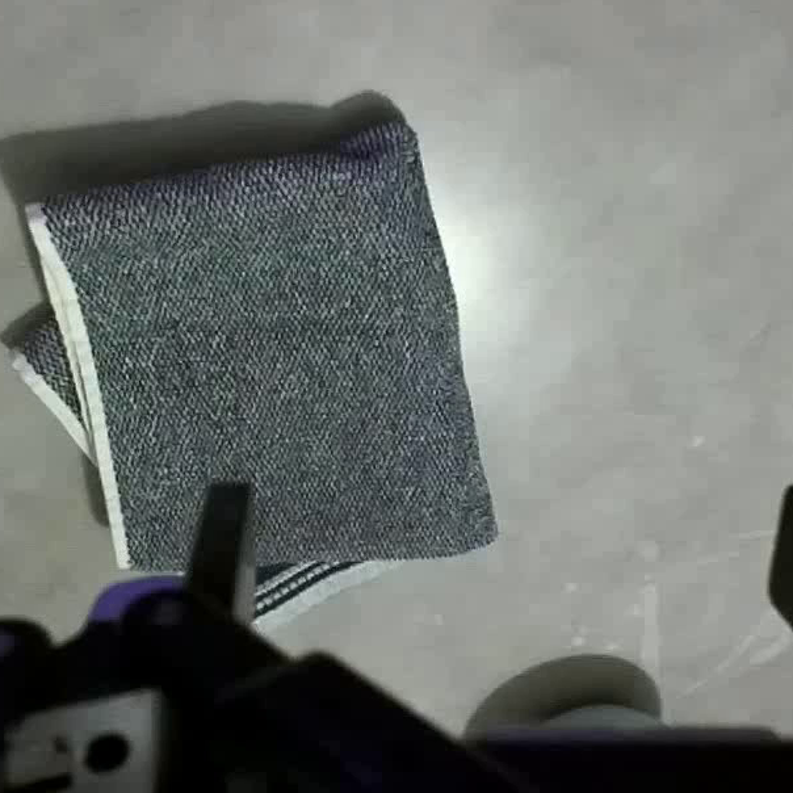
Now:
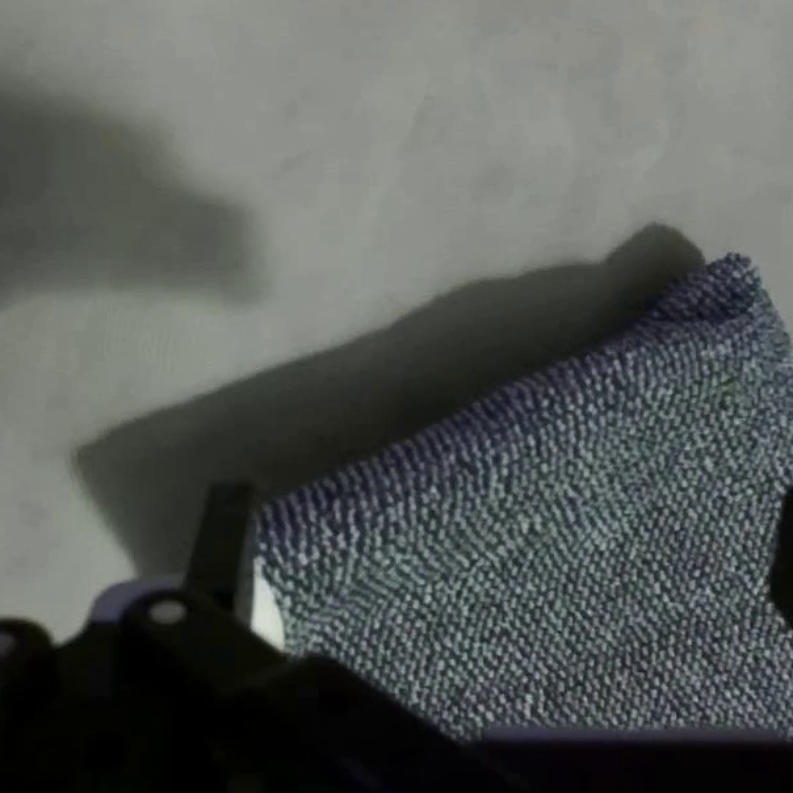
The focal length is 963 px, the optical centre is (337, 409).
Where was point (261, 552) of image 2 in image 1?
[47, 213]
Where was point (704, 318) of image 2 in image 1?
[351, 156]
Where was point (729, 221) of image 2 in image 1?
[427, 99]
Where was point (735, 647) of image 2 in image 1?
[350, 351]
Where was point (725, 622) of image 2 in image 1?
[342, 333]
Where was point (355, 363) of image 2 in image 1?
[154, 131]
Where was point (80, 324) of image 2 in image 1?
out of view
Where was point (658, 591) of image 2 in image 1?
[300, 303]
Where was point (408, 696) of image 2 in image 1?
[137, 314]
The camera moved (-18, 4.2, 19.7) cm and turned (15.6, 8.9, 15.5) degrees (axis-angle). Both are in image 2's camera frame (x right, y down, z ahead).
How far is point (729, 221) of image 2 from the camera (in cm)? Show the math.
Match in image 1: (427, 99)
Lens distortion: small
Without the rotation = (427, 99) rotated by (-15.6, -8.9, -15.5) degrees = (229, 376)
Disparity in x = 229 - 729 = -500 px
Pixels from centre = 229 - 337 = -108 px
Depth = (focal length × move right - pixels from centre × move ahead) / disparity = (963 × (-18) - (-108) × 19.7) / (-500) = (-17334 - (-2127.6)) / (-500) = -15206.4 / (-500) = 30.4 cm
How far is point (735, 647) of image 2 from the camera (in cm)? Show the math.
Match in image 1: (350, 351)
Lens distortion: small
Without the rotation = (350, 351) rotated by (-15.6, -8.9, -15.5) degrees = (219, 634)
Disparity in x = 219 - 735 = -516 px
Pixels from centre = 219 - 337 = -118 px
Depth = (focal length × move right - pixels from centre × move ahead) / disparity = (963 × (-18) - (-118) × 19.7) / (-516) = (-17334 - (-2324.6)) / (-516) = -15009.4 / (-516) = 29.1 cm
